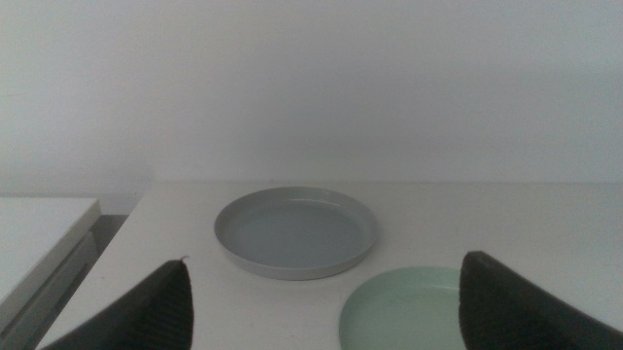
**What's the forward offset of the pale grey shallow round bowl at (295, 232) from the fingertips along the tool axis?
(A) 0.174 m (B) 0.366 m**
(B) 0.366 m

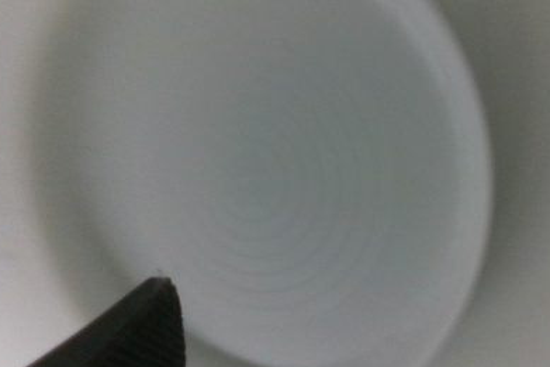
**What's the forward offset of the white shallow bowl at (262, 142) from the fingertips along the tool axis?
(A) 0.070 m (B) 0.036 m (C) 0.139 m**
(C) 0.139 m

